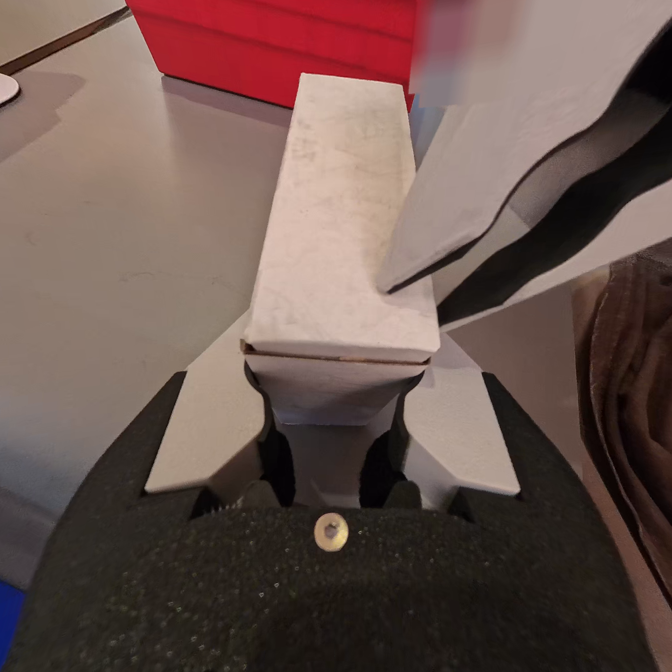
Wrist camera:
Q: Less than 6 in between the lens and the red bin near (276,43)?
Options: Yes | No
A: No
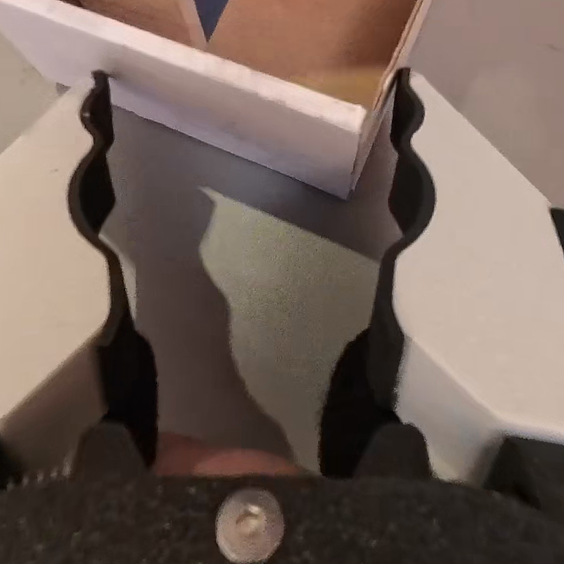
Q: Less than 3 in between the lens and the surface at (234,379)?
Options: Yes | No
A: No
